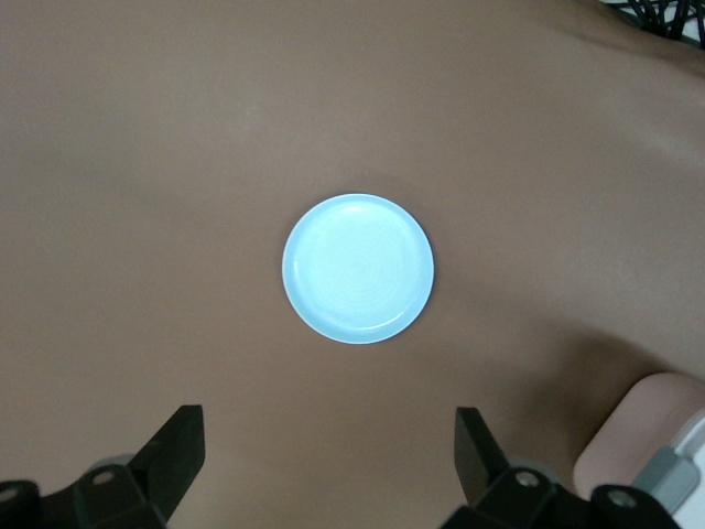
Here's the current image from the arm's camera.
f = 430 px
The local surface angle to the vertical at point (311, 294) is 84°.
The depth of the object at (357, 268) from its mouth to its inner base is 1.0cm.
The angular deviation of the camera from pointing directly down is 9°.
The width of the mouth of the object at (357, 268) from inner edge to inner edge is 17.1cm.
